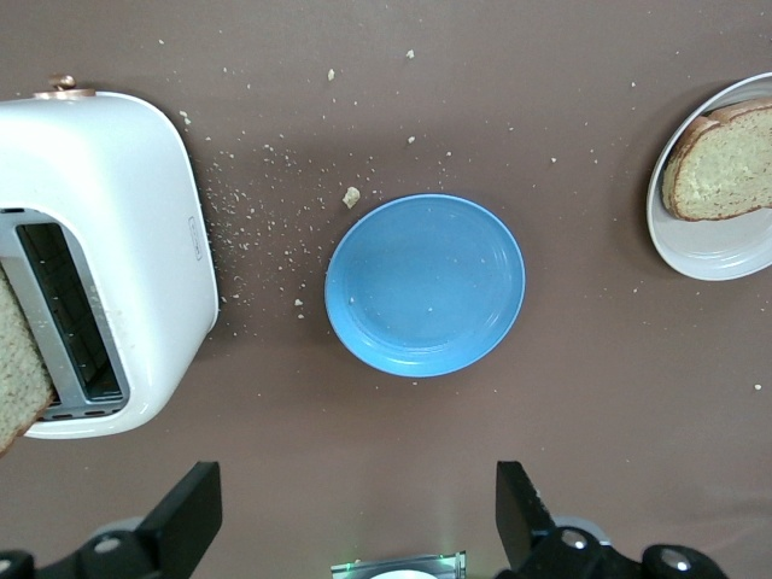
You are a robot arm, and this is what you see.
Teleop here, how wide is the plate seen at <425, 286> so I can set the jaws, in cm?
19.5 centimeters

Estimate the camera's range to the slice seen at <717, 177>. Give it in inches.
17.0 inches

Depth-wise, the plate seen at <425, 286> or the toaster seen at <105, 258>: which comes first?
the toaster

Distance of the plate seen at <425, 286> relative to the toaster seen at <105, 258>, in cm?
28.7 centimeters

